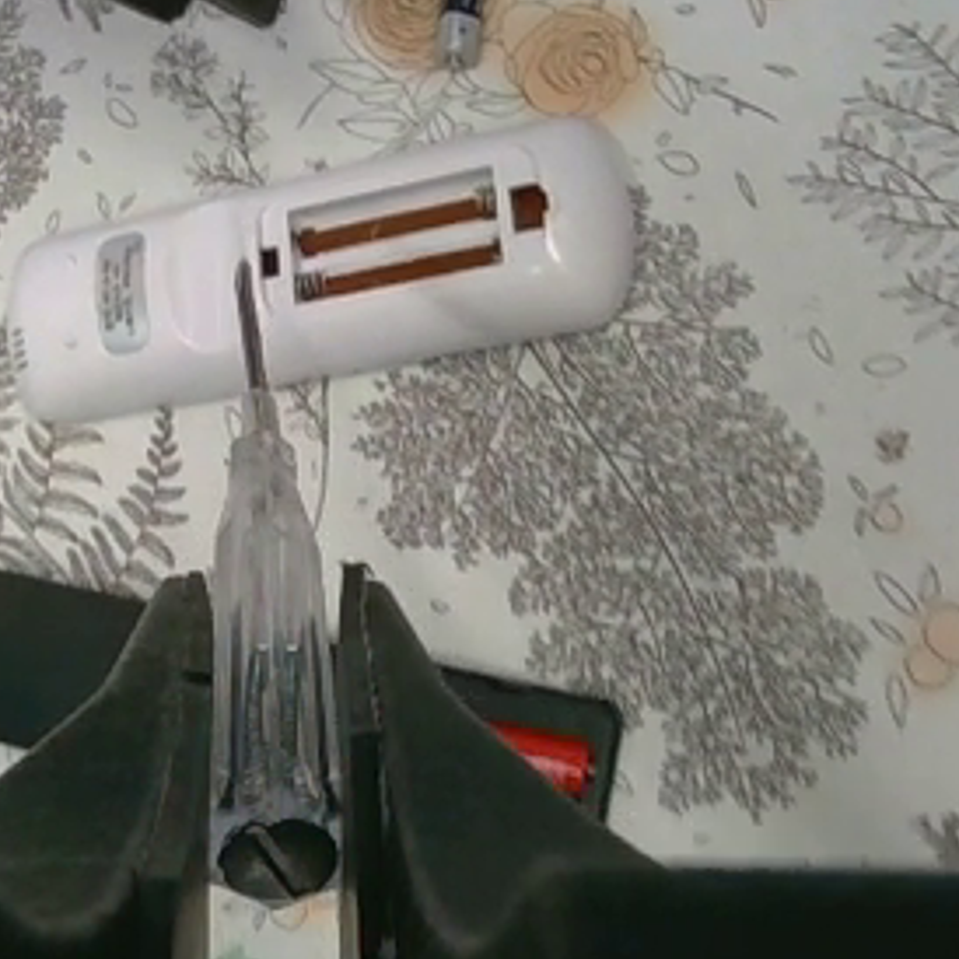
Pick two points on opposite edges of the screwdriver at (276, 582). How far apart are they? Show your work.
Actual size ≈ 1.1 cm
Opposite edges: (211, 582), (323, 582)
Apparent size = 323 − 211 = 112 px
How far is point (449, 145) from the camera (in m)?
0.288
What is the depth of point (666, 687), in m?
0.268
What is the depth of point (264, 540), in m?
0.148
